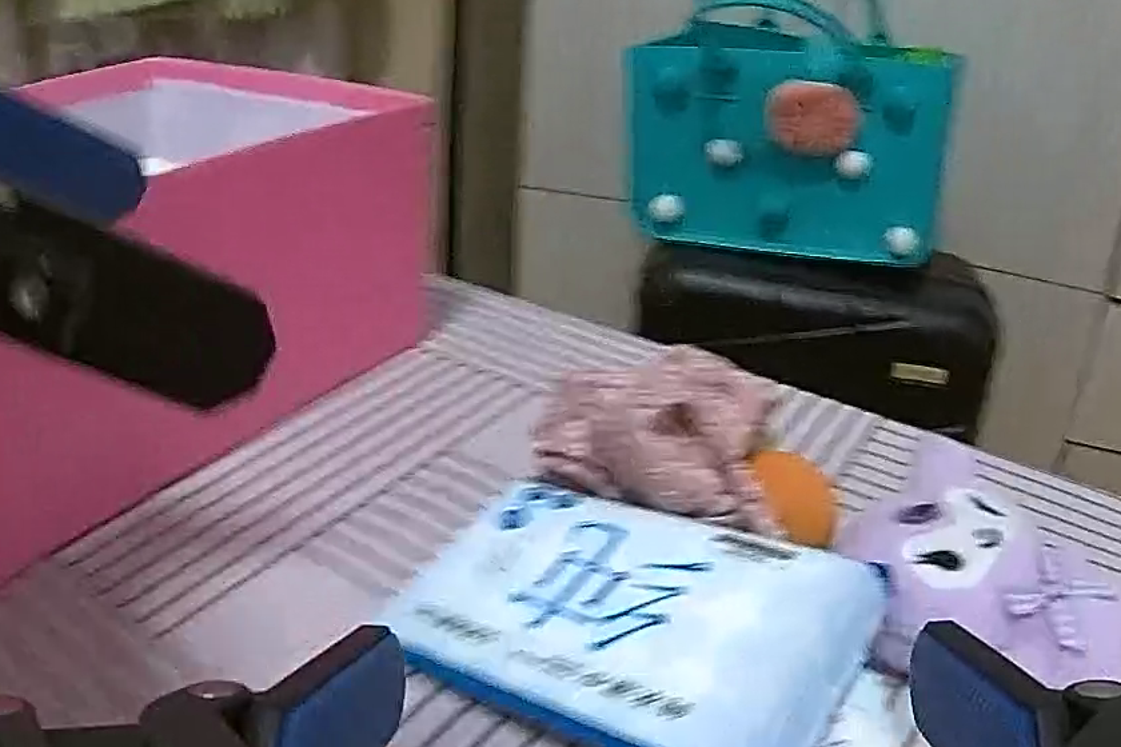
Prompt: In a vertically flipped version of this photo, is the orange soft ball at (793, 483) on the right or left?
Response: right

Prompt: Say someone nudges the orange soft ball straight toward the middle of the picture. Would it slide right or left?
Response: left

